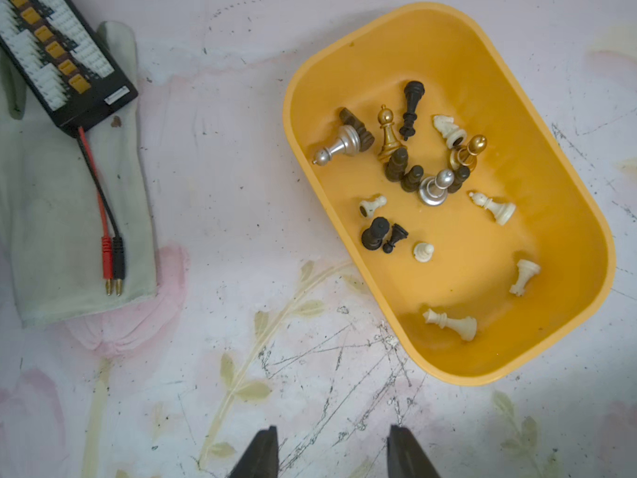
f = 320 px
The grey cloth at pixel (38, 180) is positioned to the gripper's left.
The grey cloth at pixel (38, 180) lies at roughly 0.256 metres from the camera.
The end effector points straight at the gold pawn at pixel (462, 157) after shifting 0.111 metres right and 0.047 metres up.
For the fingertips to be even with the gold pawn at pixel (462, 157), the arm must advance 0.219 metres.
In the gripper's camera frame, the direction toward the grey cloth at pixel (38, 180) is up.
